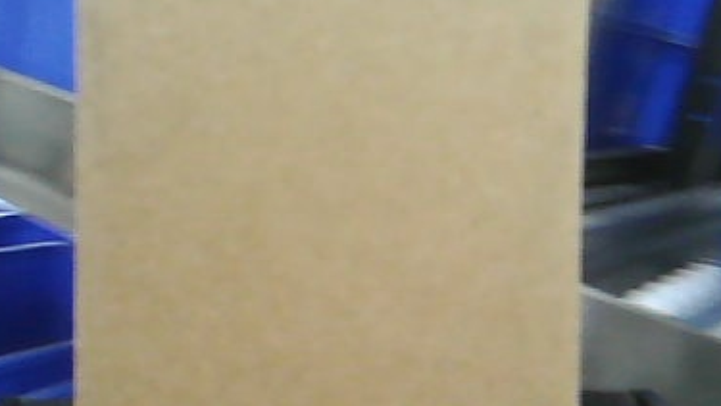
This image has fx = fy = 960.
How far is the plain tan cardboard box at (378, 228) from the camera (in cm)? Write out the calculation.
Physical size: about 5.5 cm
Opposite edges: (77, 228), (577, 228)
Size in the image = 577 - 77 = 500 px
Distance from the camera = focal length * physical size / size in the image = 960 * 5.5 / 500 = 10.6 cm
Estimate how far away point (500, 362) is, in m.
0.098
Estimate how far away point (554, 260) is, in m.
0.099
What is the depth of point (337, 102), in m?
0.100
